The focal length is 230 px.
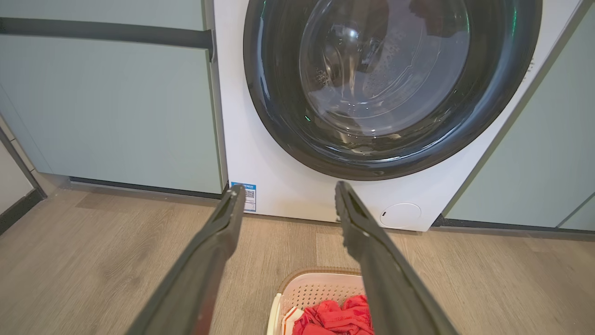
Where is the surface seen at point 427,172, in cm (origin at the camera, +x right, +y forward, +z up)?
(32.5, 56.0, -2.9)

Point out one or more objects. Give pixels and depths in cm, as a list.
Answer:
- basket [316, 290]: 45.4 cm

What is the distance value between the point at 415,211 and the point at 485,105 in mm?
343

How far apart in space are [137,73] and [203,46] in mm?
159

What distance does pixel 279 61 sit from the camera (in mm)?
411

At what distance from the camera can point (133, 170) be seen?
24.47 inches

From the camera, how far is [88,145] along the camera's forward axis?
575mm

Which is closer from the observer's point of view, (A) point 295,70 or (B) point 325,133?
(A) point 295,70

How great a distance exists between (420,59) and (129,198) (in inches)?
35.19

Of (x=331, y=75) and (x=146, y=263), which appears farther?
(x=146, y=263)

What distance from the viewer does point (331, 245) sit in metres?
0.659

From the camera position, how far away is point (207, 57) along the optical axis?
16.86 inches

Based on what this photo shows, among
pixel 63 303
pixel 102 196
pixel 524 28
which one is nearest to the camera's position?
pixel 524 28

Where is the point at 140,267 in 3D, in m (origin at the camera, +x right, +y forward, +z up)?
(-0.390, 0.556, -0.266)

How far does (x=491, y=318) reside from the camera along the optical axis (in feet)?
1.771

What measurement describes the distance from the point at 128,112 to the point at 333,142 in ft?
1.544

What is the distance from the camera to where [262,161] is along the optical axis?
562 millimetres

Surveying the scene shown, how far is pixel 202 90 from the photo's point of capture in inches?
18.51
